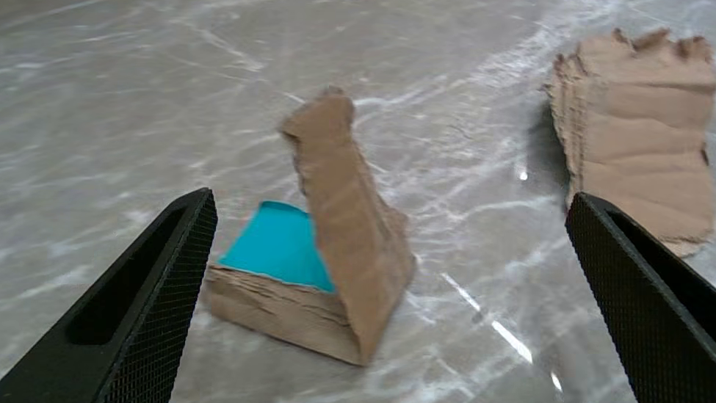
Q: Tell me the distance from the viewpoint to the surface at 325,45.
a) 0.260 meters
b) 0.454 meters
c) 0.790 meters
d) 1.377 meters
A: a
Q: Tell me the distance from the viewpoint to the flat plain tan kraft scrap at 639,137.
a) 0.353 meters
b) 0.238 meters
c) 0.108 meters
d) 0.160 meters
A: d
Q: Tell me the distance from the viewpoint to the surface at 496,293.
a) 0.379 meters
b) 0.139 meters
c) 0.626 meters
d) 0.230 meters
A: b
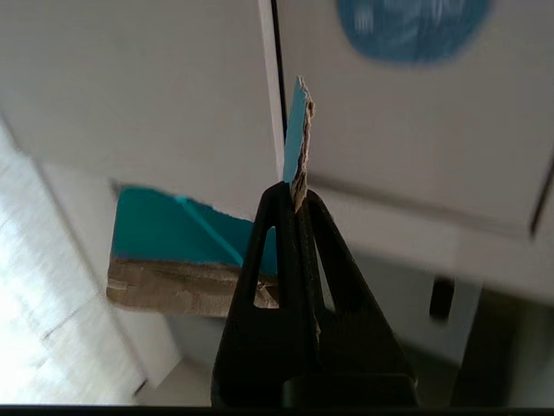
Q: Tell me the distance from the viewpoint to the surface at 31,253.
a) 0.188 meters
b) 0.355 meters
c) 0.671 meters
d) 0.100 meters
A: c
Q: Tell me the distance from the viewpoint to the surface at 525,30.
a) 0.096 meters
b) 0.183 meters
A: b
Q: Tell me the distance from the viewpoint to the surface at 460,65.
a) 0.206 meters
b) 0.056 meters
c) 0.107 meters
A: a
